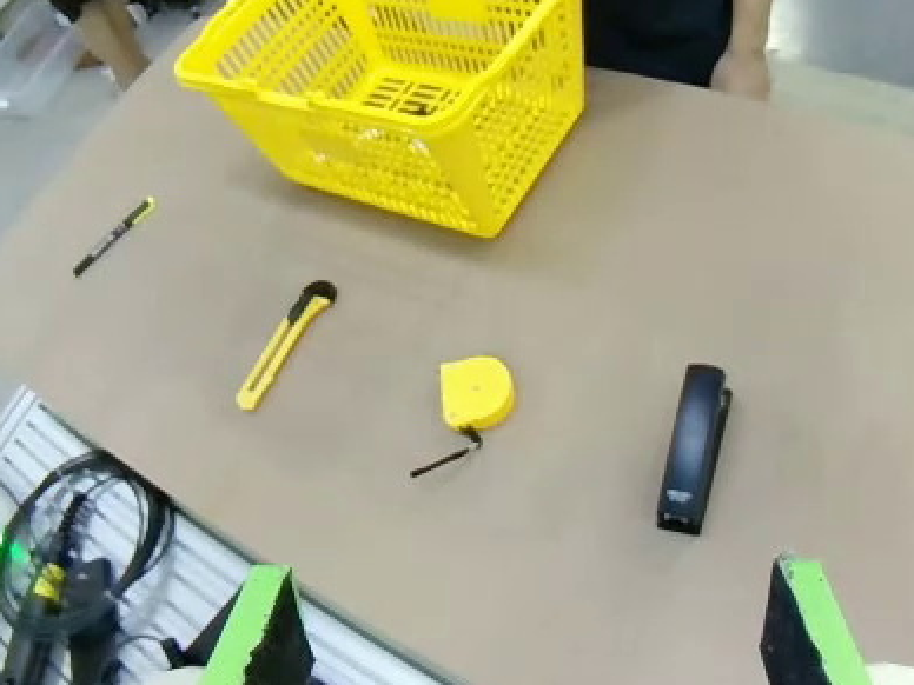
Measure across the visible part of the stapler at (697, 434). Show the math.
True size ≈ 11.8 cm
Opposite edges: (676, 530), (712, 367)
Size in pixels = √((712 - 676)² + (530 - 367)²) = 167 px
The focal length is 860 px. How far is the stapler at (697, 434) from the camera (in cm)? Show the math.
Depth = focal length × true size / size in pixels = 860 × 11.8 / 167 = 60.8 cm
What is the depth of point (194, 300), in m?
0.847
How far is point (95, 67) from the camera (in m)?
2.983
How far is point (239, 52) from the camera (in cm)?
82.2
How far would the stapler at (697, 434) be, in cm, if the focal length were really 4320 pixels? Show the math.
Depth = focal length × true size / size in pixels = 4320 × 11.8 / 167 = 305.2 cm
